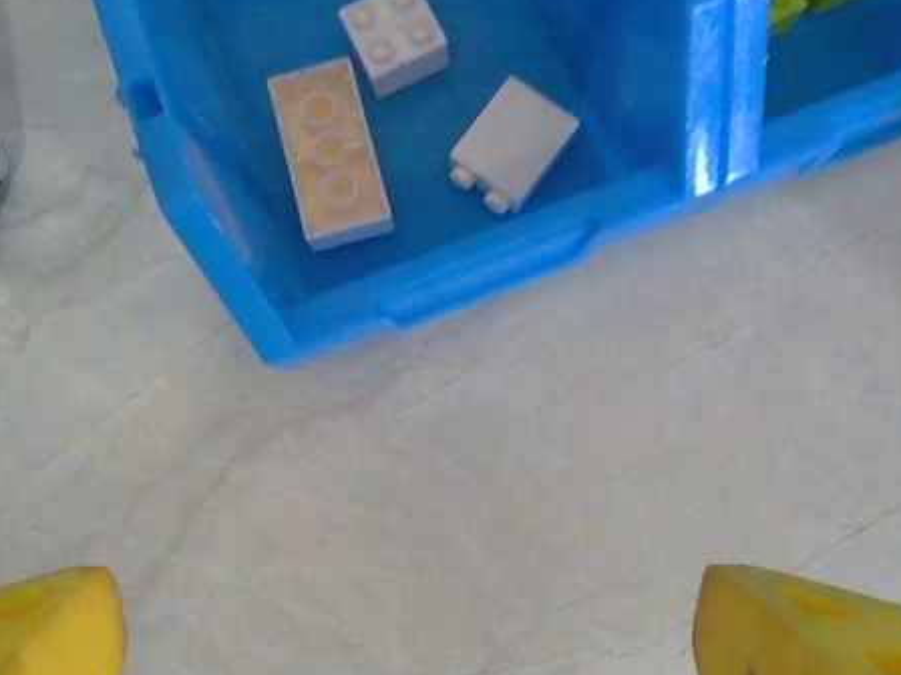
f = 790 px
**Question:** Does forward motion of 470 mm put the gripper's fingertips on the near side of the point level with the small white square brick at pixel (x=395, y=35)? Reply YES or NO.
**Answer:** NO

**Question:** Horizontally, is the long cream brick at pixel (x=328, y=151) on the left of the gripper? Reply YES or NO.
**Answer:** YES

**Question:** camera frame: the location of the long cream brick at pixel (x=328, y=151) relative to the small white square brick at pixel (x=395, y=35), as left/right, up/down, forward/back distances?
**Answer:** 24 mm left, 45 mm down, 7 mm back

